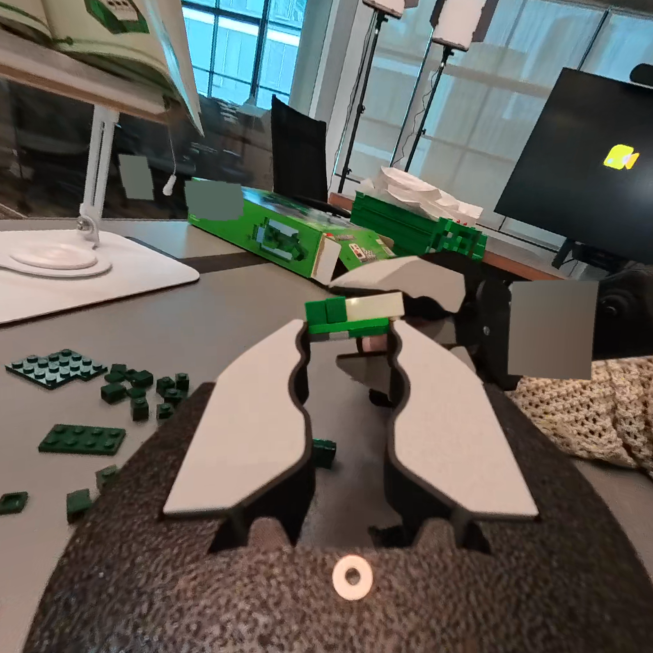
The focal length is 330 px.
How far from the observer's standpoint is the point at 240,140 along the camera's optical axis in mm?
3989

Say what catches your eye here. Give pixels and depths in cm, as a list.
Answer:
- monitor (620, 167): 224.1 cm
- white stand (61, 269): 32.2 cm
- grey table (227, 316): 34.8 cm
- green box (287, 235): 52.3 cm

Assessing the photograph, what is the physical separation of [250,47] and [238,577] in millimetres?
5868

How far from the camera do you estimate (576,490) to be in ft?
0.199

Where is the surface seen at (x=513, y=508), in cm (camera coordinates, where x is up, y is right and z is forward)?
(-3.5, 3.6, 5.8)

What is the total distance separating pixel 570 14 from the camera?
3.196 metres

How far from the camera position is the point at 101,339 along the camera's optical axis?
25.9 centimetres

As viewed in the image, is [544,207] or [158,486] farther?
[544,207]

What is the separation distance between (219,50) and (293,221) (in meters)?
5.714

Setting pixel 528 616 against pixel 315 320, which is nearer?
pixel 528 616

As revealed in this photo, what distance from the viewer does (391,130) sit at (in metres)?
4.174

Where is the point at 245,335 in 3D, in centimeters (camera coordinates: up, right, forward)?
(-1.0, -7.6, 32.1)

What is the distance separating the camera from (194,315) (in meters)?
0.329

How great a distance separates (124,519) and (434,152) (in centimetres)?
470.9

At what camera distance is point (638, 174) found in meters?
2.205

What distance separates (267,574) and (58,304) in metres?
0.310

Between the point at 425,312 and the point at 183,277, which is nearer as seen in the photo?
the point at 425,312

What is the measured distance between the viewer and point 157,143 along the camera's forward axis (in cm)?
323.0
